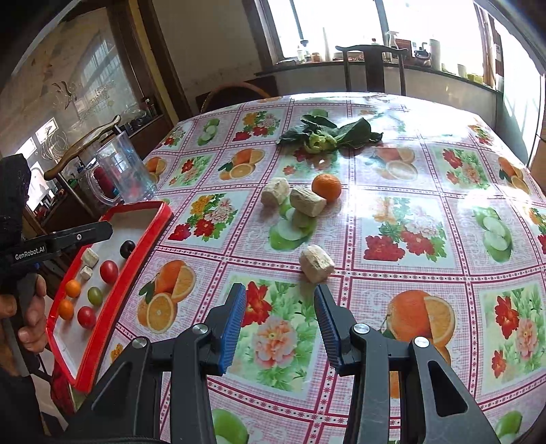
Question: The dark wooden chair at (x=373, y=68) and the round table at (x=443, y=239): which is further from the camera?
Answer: the dark wooden chair

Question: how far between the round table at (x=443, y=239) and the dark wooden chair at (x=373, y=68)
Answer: around 1.333 meters

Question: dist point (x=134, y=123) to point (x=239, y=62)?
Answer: around 0.932 meters

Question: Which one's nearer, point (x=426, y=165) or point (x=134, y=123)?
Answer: point (x=426, y=165)

